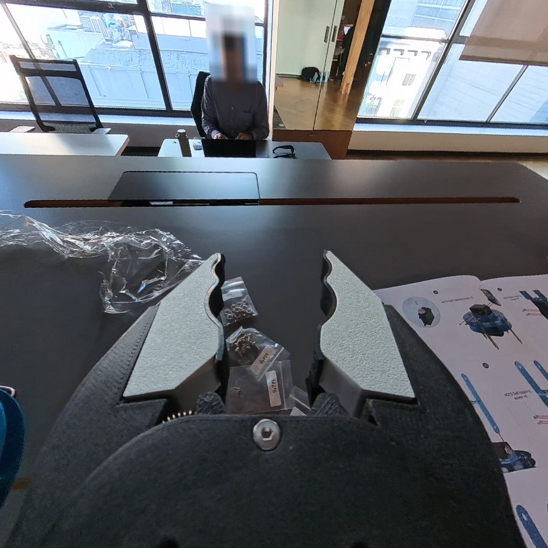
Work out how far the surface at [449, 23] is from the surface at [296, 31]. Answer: 1.98 metres.
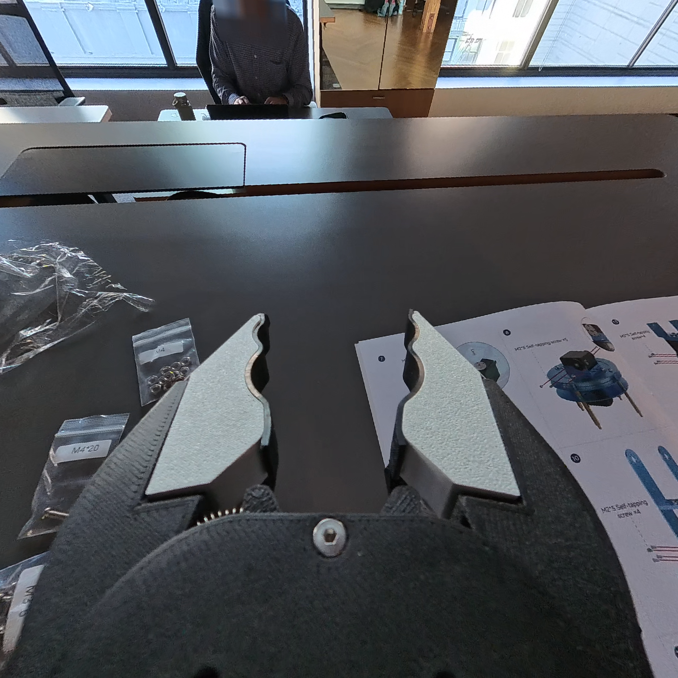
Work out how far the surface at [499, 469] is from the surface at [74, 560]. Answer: 0.09 metres.
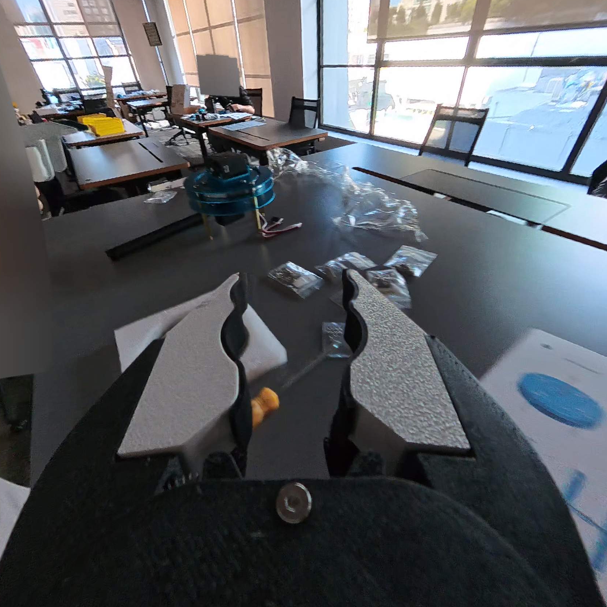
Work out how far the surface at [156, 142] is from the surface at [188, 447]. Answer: 3.49 metres.
